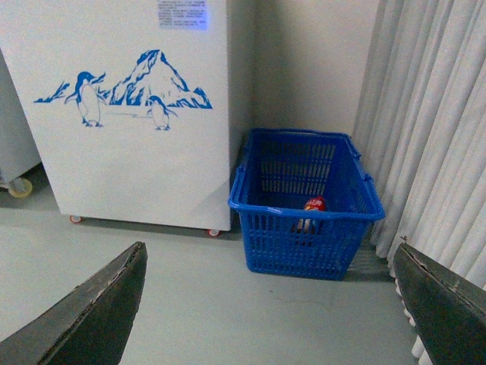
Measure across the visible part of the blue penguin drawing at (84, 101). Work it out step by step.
Real size ≈ 12.4 cm
Edge pixels: (82, 122), (89, 72)
Apparent size = √((89 - 82)² + (122 - 72)²) = 50 px
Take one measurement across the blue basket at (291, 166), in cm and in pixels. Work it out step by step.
Real size ≈ 33.4 cm
Edge pixels: (230, 196), (384, 211)
Apparent size = √((384 - 230)² + (211 - 196)²) = 155 px
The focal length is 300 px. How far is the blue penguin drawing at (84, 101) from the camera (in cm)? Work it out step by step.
Distance = focal length × real size / apparent size = 300 × 12.4 / 50 = 74.4 cm
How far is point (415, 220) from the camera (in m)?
0.70
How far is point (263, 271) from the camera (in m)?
0.83
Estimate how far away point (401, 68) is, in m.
0.73
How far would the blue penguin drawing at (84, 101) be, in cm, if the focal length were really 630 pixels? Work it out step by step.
Distance = focal length × real size / apparent size = 630 × 12.4 / 50 = 156.2 cm
